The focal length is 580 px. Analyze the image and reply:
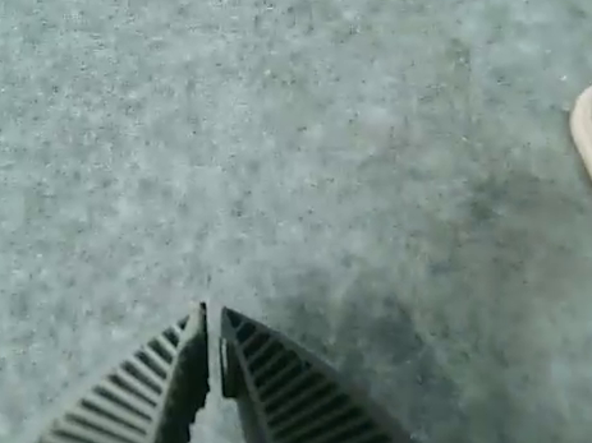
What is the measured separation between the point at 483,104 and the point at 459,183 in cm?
2.9

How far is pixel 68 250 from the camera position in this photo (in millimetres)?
179

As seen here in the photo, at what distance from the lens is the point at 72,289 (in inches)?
6.96

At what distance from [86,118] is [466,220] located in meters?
0.127

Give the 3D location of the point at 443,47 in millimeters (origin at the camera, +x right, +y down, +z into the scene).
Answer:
(50, -59, 200)

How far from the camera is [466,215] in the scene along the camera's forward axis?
0.184 meters

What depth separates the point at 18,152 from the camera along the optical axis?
0.187 m

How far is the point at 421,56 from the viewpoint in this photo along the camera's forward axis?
0.199 meters

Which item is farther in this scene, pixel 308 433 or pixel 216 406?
pixel 216 406

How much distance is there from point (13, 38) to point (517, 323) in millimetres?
189

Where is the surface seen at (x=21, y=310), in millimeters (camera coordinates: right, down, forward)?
(-85, 28, 175)

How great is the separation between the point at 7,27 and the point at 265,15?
0.298 ft

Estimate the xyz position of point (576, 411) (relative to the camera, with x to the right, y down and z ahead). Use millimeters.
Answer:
(79, 54, 171)

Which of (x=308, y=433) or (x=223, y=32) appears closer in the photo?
(x=308, y=433)

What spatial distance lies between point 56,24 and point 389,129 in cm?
12.0

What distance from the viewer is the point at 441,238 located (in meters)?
0.182

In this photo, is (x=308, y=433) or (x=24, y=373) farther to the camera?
(x=24, y=373)

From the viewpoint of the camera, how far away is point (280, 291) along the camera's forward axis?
0.583 ft

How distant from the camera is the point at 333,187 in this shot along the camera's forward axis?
0.610 ft

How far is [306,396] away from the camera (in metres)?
0.097

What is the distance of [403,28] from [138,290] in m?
0.125
